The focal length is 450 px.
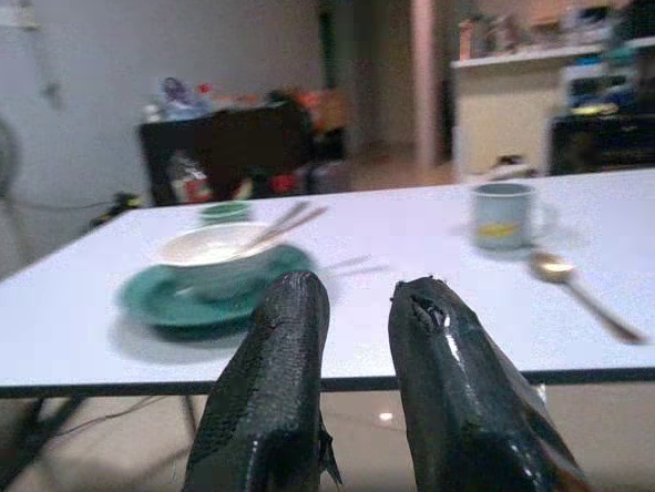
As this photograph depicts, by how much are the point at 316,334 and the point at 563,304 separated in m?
0.45

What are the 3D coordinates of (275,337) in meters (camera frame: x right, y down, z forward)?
(-0.008, 0.014, 0.071)

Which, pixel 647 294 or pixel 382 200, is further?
pixel 382 200

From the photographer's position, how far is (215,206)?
27.54 inches

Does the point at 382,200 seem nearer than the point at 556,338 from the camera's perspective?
No

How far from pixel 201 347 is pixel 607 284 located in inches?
16.78

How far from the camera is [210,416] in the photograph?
62 mm

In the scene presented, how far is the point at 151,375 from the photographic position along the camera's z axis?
15.80 inches

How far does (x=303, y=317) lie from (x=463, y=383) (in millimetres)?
28

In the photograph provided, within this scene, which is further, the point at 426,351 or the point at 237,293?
the point at 237,293

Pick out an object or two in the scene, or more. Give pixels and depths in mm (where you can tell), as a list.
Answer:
- metal spoon [552, 268]: 506 mm
- pale grey-green mug [503, 215]: 578 mm
- white bowl [215, 246]: 599 mm
- round teal plate [213, 298]

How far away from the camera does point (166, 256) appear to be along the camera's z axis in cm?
56.8

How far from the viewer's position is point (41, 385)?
41.0 centimetres

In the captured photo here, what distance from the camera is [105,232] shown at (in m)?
0.87

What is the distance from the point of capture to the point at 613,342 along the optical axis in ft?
1.26

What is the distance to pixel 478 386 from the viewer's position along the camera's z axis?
6.2 cm

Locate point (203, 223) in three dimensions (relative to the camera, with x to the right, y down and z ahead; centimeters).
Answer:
(-17.6, -3.1, 64.0)
